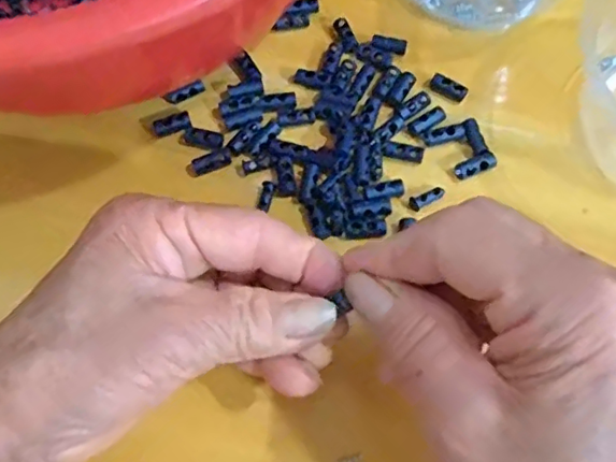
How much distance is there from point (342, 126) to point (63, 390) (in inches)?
6.92

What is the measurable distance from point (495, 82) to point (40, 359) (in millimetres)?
244

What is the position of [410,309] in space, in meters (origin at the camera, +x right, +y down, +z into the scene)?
(0.032, 0.024, 0.190)

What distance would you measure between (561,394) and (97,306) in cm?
13.1

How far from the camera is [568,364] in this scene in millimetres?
150

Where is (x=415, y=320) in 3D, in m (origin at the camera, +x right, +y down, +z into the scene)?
(0.033, 0.027, 0.187)

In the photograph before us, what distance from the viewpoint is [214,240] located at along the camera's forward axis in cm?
20.2

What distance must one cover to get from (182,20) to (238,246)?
0.241 feet

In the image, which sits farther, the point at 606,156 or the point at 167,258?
the point at 606,156

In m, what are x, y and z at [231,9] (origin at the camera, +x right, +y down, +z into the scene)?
(-0.024, -0.070, 0.193)

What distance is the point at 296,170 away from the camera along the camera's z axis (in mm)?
289

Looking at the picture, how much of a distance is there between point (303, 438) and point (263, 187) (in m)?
0.11

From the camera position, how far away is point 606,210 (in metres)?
0.28

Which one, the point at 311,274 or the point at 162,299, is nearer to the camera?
the point at 162,299

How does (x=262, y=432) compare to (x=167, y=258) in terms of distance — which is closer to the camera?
(x=167, y=258)

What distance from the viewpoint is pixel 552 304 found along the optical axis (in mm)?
153

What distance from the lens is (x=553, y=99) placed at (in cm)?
30.2

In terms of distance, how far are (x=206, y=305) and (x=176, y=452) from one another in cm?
8.3

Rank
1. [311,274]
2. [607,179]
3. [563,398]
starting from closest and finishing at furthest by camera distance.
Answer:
[563,398] < [311,274] < [607,179]

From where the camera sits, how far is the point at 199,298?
19.6 cm

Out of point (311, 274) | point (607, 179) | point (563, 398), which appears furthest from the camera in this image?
point (607, 179)

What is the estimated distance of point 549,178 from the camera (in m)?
0.29

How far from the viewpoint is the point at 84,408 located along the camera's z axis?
0.18m
